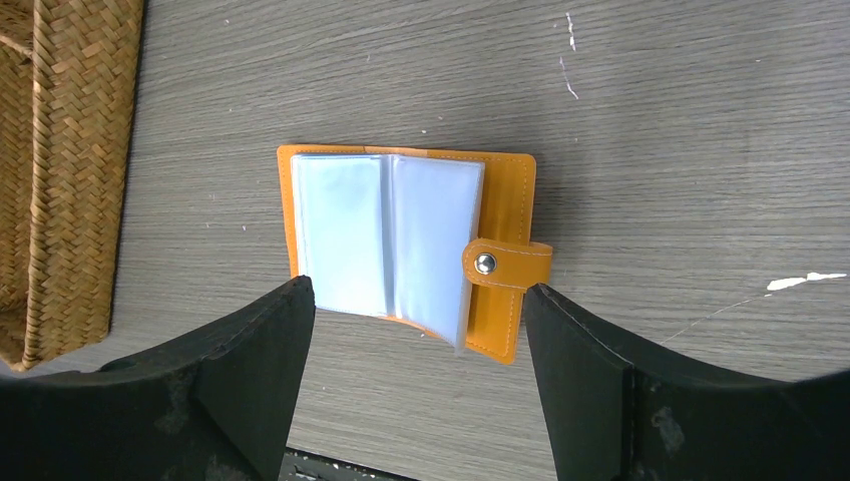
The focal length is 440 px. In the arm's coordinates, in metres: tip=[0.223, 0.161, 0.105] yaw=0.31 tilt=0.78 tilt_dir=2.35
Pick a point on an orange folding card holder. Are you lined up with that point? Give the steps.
Orange folding card holder: pixel (523, 256)
Going straight down, the gripper lands at: (466, 259)
Gap right in the picture ≈ 0.023 m
Gap up in the picture ≈ 0.002 m
Picture right, in the arm's axes = (cos(yaw), sin(yaw)) = (cos(0.31), sin(0.31)) = (0.952, 0.305)
Picture up, in the arm's axes = (-sin(yaw), cos(yaw)) = (-0.305, 0.952)
Move = gap right · picture right + gap up · picture up = 0.023 · (0.952, 0.305) + 0.002 · (-0.305, 0.952) = (0.021, 0.009) m
Goal = tip + move = (0.223, 0.161) + (0.021, 0.009) = (0.244, 0.170) m
Length of the move = √(0.021² + 0.009²) = 0.023 m
Lined up (within 0.02 m)? 0.023 ≥ 0.02, so no
